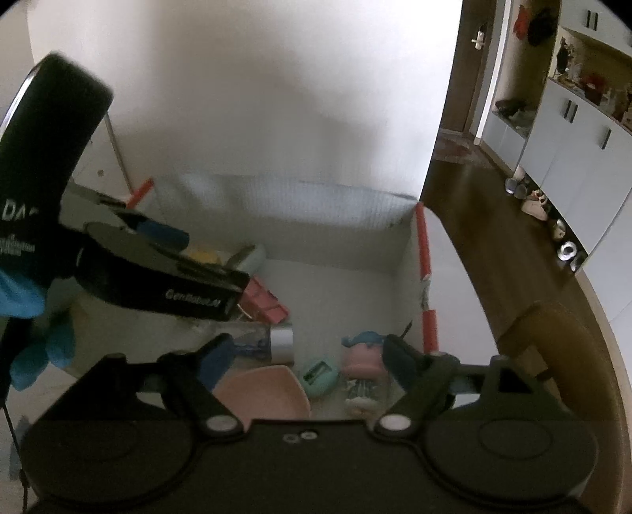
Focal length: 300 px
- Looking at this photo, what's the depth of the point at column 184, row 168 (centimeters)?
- 105.0 centimeters
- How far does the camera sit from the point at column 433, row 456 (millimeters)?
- 48 millimeters
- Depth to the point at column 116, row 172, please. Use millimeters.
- 947 millimeters
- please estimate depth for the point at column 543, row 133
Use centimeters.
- 137.4 centimeters
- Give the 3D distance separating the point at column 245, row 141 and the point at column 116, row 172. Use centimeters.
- 54.8 centimeters
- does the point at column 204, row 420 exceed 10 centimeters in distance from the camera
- no
